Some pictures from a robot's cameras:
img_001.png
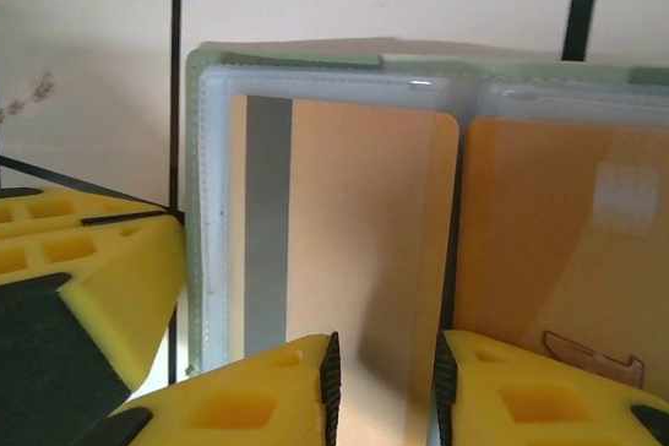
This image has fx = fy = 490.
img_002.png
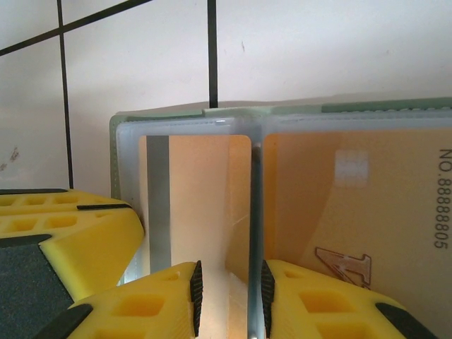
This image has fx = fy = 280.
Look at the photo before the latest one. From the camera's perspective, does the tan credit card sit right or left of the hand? Right.
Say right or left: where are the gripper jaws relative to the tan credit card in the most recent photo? Left.
